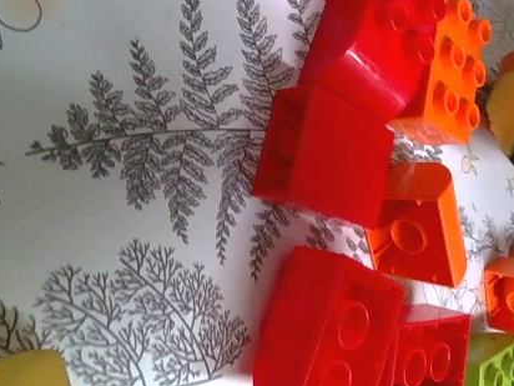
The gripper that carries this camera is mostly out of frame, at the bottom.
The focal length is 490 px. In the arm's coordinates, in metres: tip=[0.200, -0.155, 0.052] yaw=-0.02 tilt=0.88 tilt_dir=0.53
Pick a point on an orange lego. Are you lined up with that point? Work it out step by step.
Orange lego: at (417, 239)
Where the gripper would land if lowered straight down: (193, 325)
Error right in the picture ≈ 0.071 m
Error up in the picture ≈ 0.015 m
Picture right, in the arm's axes = (cos(yaw), sin(yaw)) = (cos(-0.02), sin(-0.02)) = (1.000, -0.020)
Picture up, in the arm's axes = (-sin(yaw), cos(yaw)) = (0.020, 1.000)
Move = error right × picture right + error up × picture up = 0.071 × (1.000, -0.020) + 0.015 × (0.020, 1.000) = (0.071, 0.014) m
Target = tip + move = (0.200, -0.155) + (0.071, 0.014) = (0.271, -0.141) m
Length of the move = √(0.071² + 0.014²) = 0.072 m
Lined up (within 0.02 m)? 0.072 ≥ 0.02, so no
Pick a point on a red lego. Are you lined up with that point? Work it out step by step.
Red lego: at (334, 309)
Where the gripper would land if lowered straight down: (193, 325)
Error right in the picture ≈ 0.032 m
Error up in the picture ≈ 0.002 m
Picture right, in the arm's axes = (cos(yaw), sin(yaw)) = (cos(-0.02), sin(-0.02)) = (1.000, -0.020)
Picture up, in the arm's axes = (-sin(yaw), cos(yaw)) = (0.020, 1.000)
Move = error right × picture right + error up × picture up = 0.032 × (1.000, -0.020) + 0.002 × (0.020, 1.000) = (0.032, 0.001) m
Target = tip + move = (0.200, -0.155) + (0.032, 0.001) = (0.232, -0.154) m
Length of the move = √(0.032² + 0.001²) = 0.032 m
Lined up (within 0.02 m)? 0.032 ≥ 0.02, so no
